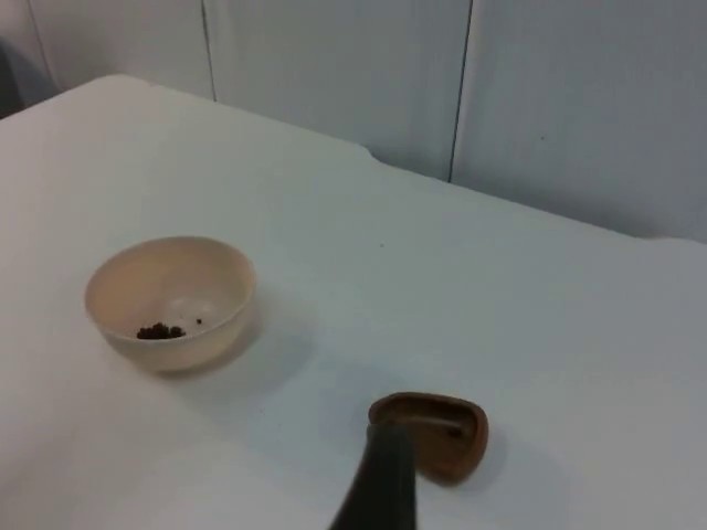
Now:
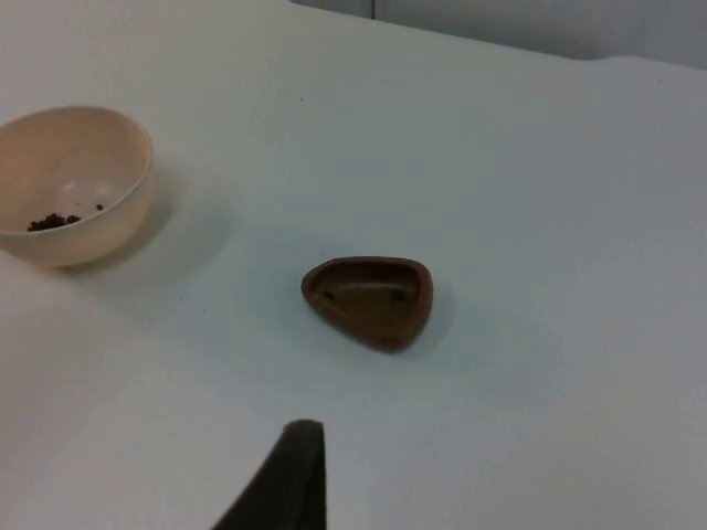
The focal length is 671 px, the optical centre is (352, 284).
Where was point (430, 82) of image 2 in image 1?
[496, 242]
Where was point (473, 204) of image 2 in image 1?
[529, 357]
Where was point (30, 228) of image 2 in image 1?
[139, 333]
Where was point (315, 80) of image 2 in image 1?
[394, 229]
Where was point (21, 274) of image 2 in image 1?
[126, 373]
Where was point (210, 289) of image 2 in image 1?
[287, 406]
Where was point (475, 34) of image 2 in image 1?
[539, 203]
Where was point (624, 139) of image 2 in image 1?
[673, 313]
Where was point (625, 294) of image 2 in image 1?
[668, 459]
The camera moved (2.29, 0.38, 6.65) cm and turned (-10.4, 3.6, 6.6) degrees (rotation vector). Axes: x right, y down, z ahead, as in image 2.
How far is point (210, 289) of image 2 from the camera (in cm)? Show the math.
In image 1: (287, 406)
Lens distortion: small
Without the rotation = (287, 406) rotated by (10.4, -3.6, -6.6) degrees = (253, 293)
Shift in x = 253 - 210 = 43 px
Pixels from centre = 253 - 352 = -99 px
Depth = (focal length × move right - pixels from centre × move ahead) / shift = (671 × 2.29 - (-99) × 6.65) / 43 = (1536.59 - (-658.35)) / 43 = 2194.94 / 43 = 51.0 cm
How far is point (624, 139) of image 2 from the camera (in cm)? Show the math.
In image 1: (673, 313)
Lens distortion: small
Without the rotation = (673, 313) rotated by (10.4, -3.6, -6.6) degrees = (621, 157)
Shift in y = 157 - 139 = 18 px
Pixels from centre = 157 - 284 = -127 px
Depth = (focal length × move down - pixels from centre × move ahead) / shift = (671 × 0.38 - (-127) × 6.65) / 18 = (254.98 - (-844.55)) / 18 = 1099.53 / 18 = 61.1 cm
